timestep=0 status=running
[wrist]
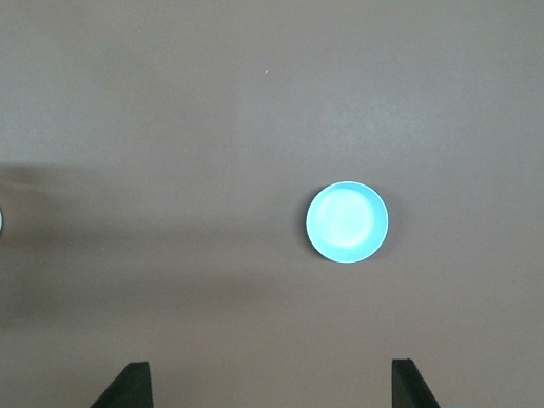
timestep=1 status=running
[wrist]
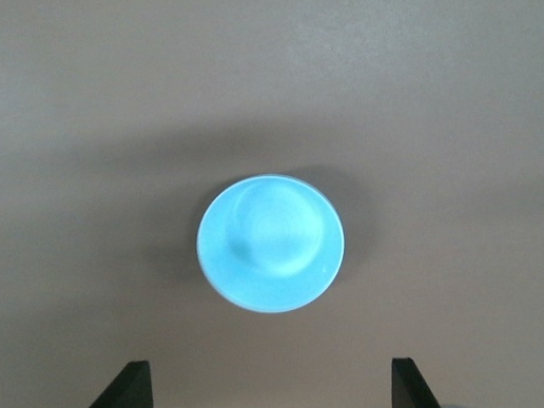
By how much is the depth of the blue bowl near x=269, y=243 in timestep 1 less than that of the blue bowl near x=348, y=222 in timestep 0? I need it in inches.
9.8 inches

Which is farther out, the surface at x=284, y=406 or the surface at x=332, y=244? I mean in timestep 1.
The surface at x=284, y=406

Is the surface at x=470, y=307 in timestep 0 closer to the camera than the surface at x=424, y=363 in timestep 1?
No

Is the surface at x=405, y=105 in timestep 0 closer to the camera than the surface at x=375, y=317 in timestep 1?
No

